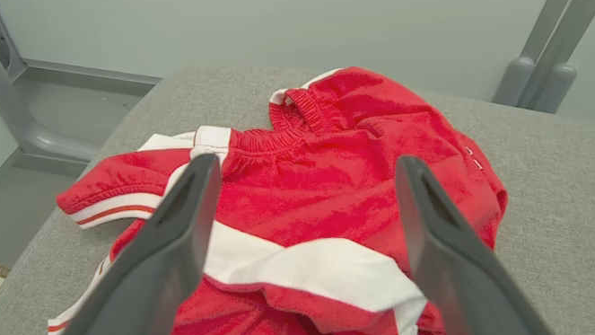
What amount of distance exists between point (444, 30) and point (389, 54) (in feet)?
0.324

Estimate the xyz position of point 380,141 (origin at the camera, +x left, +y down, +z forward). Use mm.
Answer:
(-54, -18, 287)

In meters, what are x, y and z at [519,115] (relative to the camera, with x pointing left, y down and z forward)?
(-0.226, -0.054, 0.443)

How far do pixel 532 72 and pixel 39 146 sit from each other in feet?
2.820

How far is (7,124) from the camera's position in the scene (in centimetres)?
71.4

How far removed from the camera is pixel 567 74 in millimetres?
711

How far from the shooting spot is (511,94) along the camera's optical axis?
758 millimetres

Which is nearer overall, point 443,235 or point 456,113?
point 443,235

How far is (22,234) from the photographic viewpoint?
672mm

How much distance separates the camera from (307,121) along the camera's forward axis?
1.238 ft

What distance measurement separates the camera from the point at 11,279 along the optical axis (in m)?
0.323

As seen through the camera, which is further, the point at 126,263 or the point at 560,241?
the point at 560,241

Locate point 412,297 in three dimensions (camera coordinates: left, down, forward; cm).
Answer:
(-5.3, 6.0, 20.6)

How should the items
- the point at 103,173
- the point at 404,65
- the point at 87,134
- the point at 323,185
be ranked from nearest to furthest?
the point at 323,185
the point at 103,173
the point at 404,65
the point at 87,134

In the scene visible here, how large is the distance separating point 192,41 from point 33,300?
1.988ft

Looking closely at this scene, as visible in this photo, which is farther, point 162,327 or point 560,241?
point 560,241

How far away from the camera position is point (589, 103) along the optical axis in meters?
0.750

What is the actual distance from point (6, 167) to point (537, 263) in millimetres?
798

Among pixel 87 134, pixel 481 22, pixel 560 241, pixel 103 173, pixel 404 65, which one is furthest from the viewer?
pixel 87 134

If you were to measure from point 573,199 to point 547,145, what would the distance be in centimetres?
6.8

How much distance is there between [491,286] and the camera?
0.072 m

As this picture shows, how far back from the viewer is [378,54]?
759 mm

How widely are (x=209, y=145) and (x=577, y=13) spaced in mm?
639
